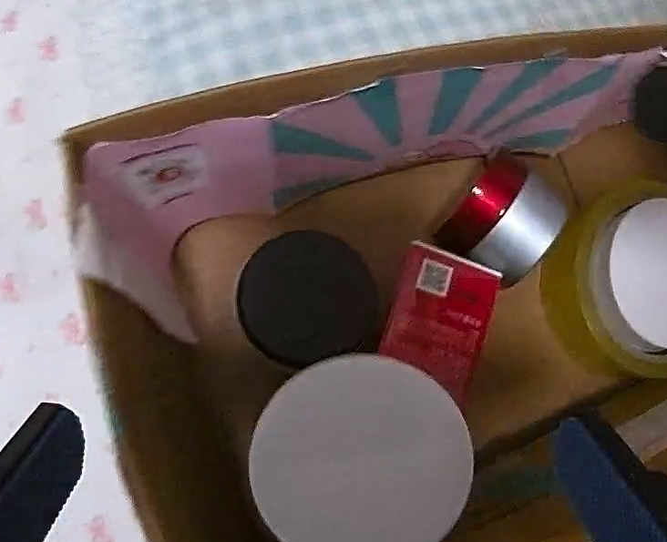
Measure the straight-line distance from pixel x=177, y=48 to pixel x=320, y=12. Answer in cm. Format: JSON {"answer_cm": 7.8}
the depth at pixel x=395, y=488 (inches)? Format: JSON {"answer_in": 6.3}
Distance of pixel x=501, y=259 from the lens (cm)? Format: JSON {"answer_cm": 22.4}
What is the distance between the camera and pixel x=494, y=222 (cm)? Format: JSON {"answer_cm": 21.8}
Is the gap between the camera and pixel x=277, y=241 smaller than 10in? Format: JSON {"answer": true}
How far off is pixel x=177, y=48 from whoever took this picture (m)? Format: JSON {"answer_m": 0.263}
